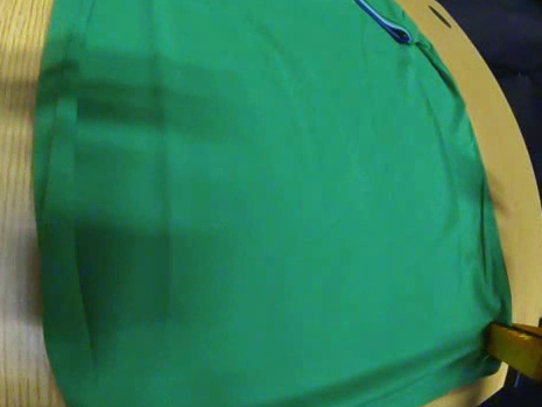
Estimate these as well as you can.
<question>Tell me the distance from the viewpoint to point (373, 155). Tell me briefly.</question>
<answer>Looks like 22.1 cm.</answer>
<question>Depth-wise, point (259, 116) or point (406, 350): which comes first? Tell me briefly.</question>
<answer>Point (259, 116) is the nearer one.</answer>
<question>Give me the range from the camera to point (262, 176). Tell me briefly.</question>
<answer>Roughly 16.9 cm from the viewpoint.</answer>
<question>Can you tell me which is farther away, point (225, 274) or point (250, 109)? Tell me briefly.</question>
<answer>Point (250, 109) is more distant.</answer>
